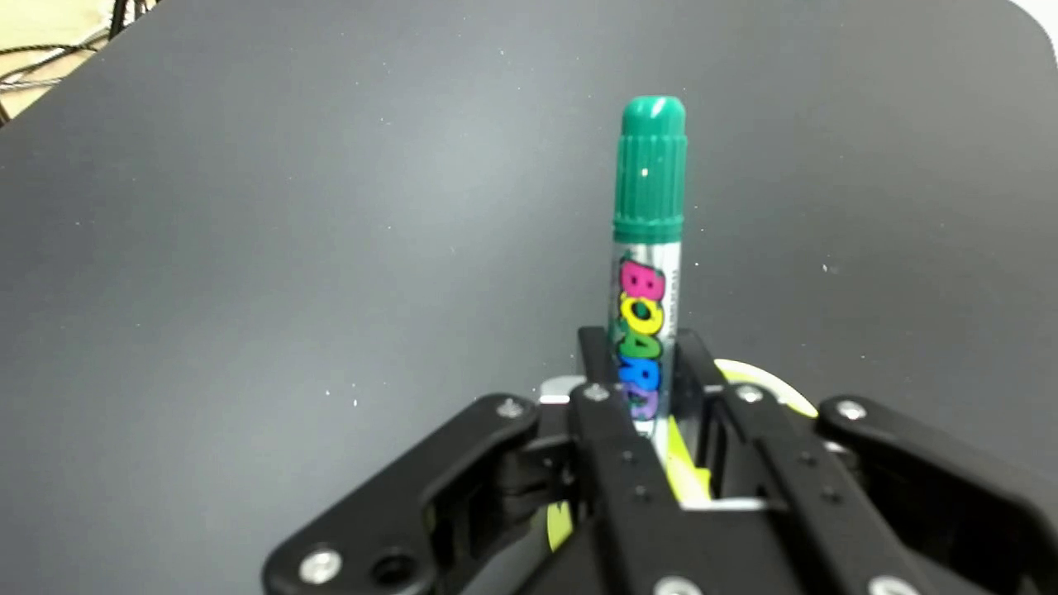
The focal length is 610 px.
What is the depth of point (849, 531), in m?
0.081
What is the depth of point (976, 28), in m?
0.633
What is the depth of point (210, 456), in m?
0.249
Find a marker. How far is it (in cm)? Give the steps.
Location: (650, 248)
Opposite edges: (612, 277), (679, 280)
Size in the image = sqrt((679 - 612)^2 + (280 - 277)^2) = 67 px
Physical size: about 1.7 cm
Distance from the camera = focal length * physical size / size in the image = 610 * 1.7 / 67 = 15.5 cm
